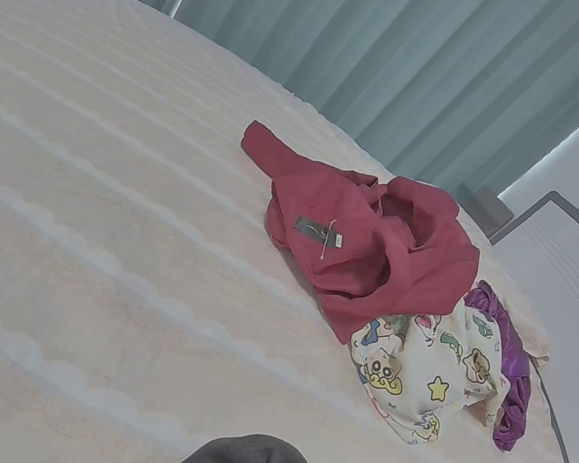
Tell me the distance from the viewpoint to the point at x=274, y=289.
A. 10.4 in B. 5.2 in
A.
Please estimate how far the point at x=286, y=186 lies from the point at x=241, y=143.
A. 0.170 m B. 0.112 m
A.
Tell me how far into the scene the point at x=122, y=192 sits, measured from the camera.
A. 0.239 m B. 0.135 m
A.
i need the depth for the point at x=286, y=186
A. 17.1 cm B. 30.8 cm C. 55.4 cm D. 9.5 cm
B.
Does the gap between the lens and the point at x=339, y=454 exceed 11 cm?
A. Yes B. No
A.
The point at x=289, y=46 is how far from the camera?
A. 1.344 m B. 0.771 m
A.
